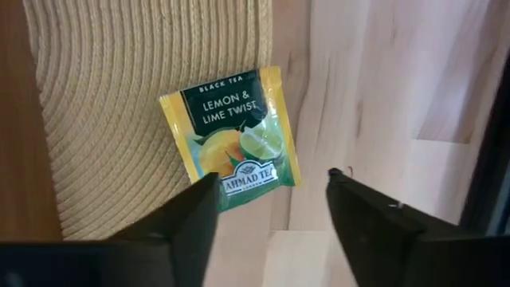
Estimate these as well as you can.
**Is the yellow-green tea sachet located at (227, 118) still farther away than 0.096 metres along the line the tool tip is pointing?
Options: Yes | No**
No

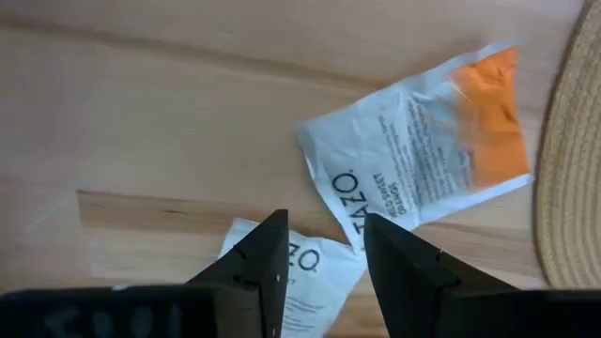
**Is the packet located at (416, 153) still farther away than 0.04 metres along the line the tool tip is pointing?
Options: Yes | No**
No

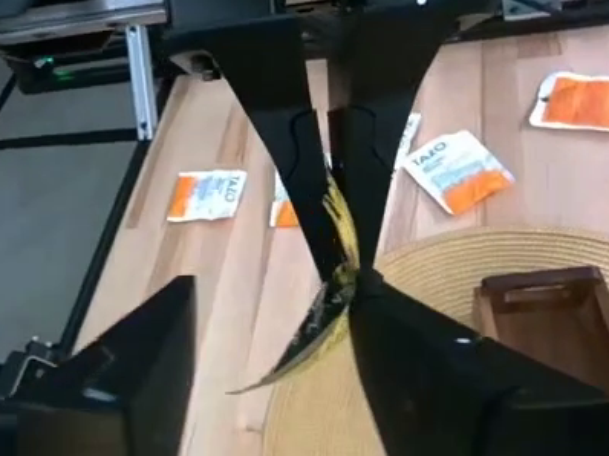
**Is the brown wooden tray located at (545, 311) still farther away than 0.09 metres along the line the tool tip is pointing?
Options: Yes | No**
Yes

